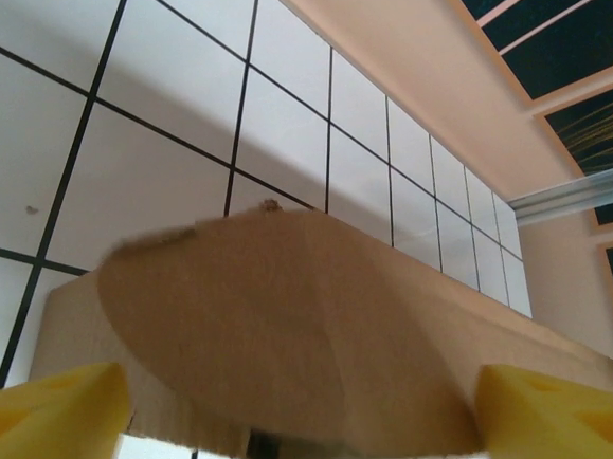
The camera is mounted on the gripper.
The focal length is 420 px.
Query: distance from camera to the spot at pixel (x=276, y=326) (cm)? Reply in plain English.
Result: Depth: 7.4 centimeters.
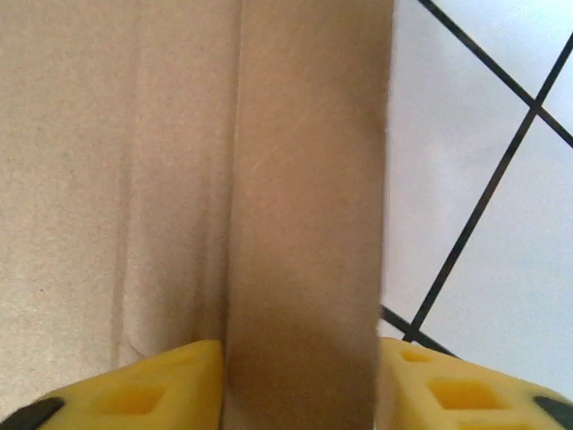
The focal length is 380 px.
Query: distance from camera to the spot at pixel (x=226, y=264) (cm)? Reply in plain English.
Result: Depth: 11.1 centimeters.
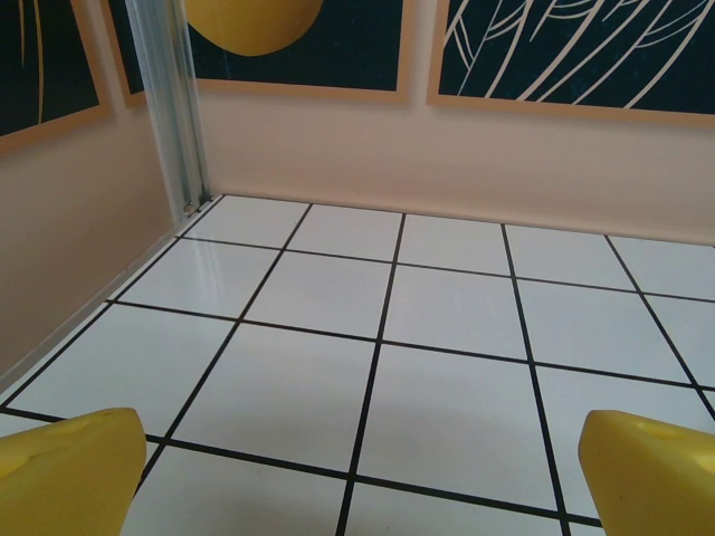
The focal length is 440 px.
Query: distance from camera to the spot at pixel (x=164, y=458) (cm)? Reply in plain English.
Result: Depth: 22.1 centimeters.
